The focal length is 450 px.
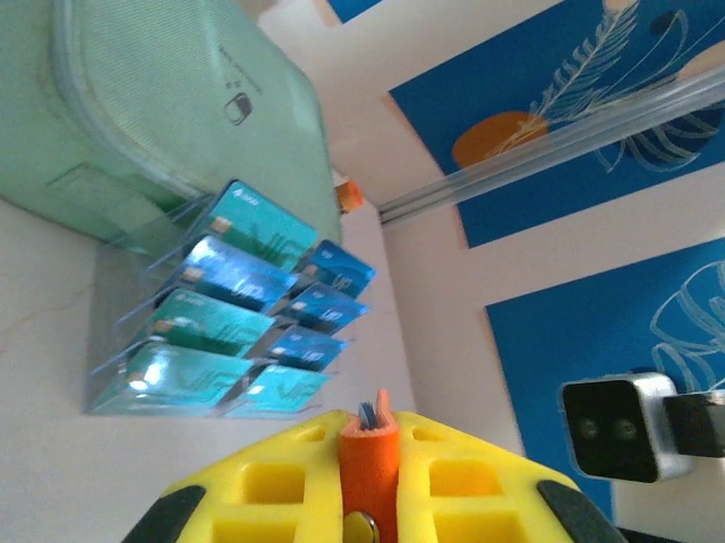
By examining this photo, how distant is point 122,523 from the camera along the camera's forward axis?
0.24 meters

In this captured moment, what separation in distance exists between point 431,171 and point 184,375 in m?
0.63

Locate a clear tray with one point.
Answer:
[119,273]

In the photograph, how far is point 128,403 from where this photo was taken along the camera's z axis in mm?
257

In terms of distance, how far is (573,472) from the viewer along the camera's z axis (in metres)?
0.63

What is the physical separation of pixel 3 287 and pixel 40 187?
0.06 metres

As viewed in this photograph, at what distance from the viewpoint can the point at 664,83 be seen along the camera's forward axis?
27.28 inches

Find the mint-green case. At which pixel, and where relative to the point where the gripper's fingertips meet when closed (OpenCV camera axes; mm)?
[148,102], offset (-119, -127, 148)

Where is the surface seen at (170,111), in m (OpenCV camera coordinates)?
(-0.112, -0.092, 0.256)

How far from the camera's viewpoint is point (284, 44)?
0.53 metres

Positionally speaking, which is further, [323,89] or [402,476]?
[323,89]

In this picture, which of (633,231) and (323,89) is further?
(633,231)

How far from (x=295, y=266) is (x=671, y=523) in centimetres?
25.0

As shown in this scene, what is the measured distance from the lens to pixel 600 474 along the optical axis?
191mm

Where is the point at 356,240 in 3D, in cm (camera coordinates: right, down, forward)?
(-1.0, -4.6, 68.0)

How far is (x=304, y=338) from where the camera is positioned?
0.35 m

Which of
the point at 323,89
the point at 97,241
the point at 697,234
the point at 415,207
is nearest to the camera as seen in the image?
the point at 97,241

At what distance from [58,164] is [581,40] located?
25.03 inches

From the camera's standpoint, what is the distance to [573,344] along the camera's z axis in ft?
2.24
